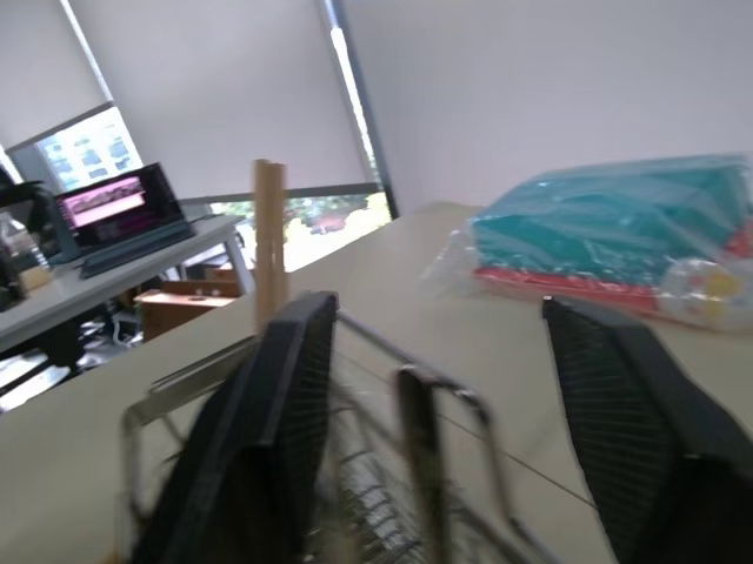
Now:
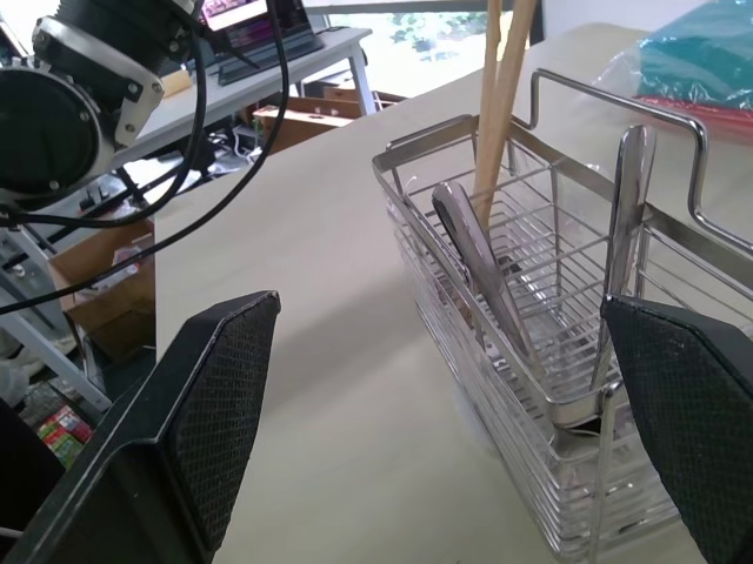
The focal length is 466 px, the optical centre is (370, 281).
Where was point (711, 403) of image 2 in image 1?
on the gripper
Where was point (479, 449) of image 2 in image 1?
out of view
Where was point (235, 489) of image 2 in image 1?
on the gripper
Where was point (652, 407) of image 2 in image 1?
on the gripper
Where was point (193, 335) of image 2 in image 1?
on the gripper
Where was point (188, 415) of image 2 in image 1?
on the gripper
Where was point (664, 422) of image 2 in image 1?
on the gripper
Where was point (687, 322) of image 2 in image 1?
on the gripper
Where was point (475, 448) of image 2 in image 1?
out of view
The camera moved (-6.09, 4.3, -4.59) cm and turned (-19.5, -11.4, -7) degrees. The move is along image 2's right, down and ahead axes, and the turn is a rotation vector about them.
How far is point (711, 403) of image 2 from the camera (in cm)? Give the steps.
Same point in image 1: it moves with the camera, so can't triangulate
Estimated depth ~ 6.7 cm
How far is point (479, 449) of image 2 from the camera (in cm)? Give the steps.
Same point in image 1: out of view, so can't triangulate
Estimated depth ~ 28.5 cm
